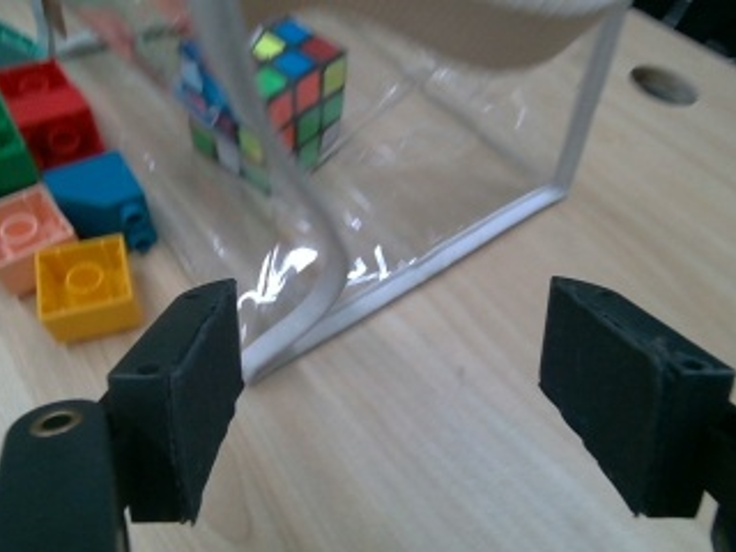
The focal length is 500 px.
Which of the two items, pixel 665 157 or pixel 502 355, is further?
pixel 665 157

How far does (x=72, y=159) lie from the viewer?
0.239 metres

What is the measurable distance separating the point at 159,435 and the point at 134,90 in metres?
0.274

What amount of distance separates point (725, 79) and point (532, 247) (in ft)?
0.902

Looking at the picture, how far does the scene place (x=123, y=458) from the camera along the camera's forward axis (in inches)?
2.58

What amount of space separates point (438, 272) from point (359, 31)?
21.4 cm

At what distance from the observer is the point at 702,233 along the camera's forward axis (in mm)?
285

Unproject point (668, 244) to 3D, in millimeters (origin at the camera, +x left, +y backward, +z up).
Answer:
(-161, -274, 17)

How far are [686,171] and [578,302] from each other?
0.290 metres

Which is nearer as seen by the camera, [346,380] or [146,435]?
[146,435]

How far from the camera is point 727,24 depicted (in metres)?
1.831

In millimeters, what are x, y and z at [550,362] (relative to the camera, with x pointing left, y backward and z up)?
(-35, -96, -16)

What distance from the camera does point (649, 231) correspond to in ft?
0.913

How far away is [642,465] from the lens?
0.071 metres

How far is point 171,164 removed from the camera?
25.3cm

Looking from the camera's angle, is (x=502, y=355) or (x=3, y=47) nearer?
(x=502, y=355)

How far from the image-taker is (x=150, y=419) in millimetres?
65

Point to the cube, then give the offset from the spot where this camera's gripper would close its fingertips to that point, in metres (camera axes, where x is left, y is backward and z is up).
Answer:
(281, 88), offset (0.041, -0.097, 0.086)
